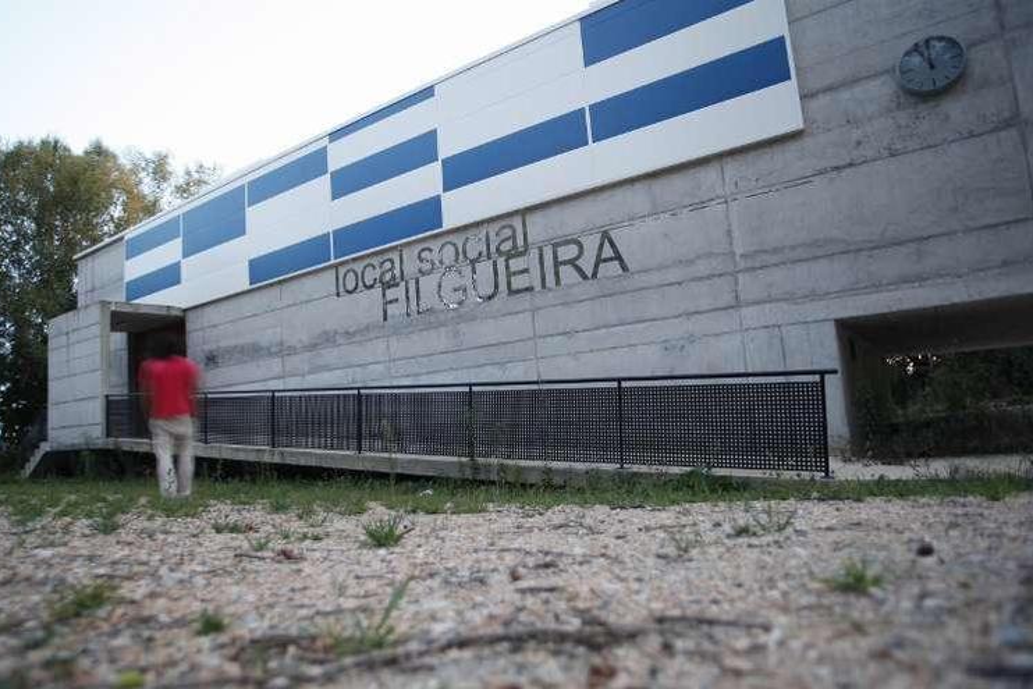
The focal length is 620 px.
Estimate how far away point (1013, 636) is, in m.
1.808
